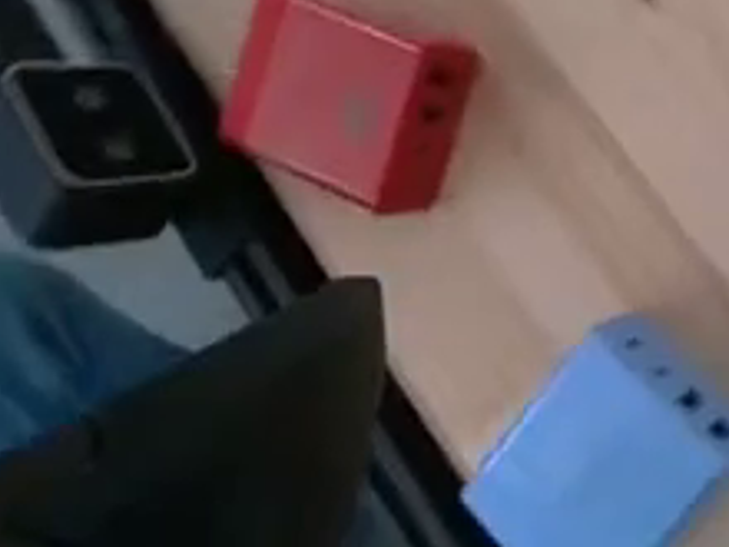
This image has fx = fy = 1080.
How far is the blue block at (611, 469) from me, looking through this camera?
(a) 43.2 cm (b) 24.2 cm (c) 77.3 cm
(b) 24.2 cm
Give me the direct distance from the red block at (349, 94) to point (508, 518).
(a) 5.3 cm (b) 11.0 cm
(b) 11.0 cm
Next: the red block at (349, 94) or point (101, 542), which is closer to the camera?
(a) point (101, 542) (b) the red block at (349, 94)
(a) point (101, 542)
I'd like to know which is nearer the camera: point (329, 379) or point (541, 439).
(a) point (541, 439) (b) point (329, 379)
(b) point (329, 379)
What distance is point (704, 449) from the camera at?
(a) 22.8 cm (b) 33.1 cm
(a) 22.8 cm
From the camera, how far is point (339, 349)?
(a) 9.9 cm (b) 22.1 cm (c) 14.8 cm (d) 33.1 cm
(a) 9.9 cm
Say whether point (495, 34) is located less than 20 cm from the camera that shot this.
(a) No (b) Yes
(a) No
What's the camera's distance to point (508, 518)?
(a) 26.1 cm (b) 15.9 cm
(a) 26.1 cm
